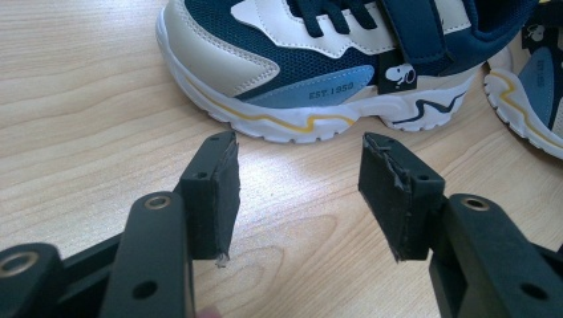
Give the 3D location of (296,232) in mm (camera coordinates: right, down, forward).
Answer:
(8, 38, 149)

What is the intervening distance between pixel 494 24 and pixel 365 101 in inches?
2.99

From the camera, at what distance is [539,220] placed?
0.214 m

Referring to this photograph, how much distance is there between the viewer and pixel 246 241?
0.138 meters

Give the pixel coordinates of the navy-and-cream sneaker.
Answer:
[319, 62]

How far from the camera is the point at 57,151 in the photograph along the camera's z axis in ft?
0.432

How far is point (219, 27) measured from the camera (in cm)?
13.6

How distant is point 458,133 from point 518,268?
0.717ft

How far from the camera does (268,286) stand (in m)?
0.131

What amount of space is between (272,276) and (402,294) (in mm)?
71

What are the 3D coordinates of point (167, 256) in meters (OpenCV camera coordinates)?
(-0.022, 0.019, 0.055)

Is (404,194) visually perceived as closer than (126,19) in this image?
Yes

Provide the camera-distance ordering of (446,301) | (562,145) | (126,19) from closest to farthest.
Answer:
1. (446,301)
2. (126,19)
3. (562,145)

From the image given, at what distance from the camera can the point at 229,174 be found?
86 mm

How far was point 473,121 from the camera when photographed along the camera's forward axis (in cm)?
25.4

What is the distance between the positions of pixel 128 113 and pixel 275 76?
8.1cm

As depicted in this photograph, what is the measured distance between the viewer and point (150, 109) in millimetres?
158

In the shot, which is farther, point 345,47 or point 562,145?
point 562,145
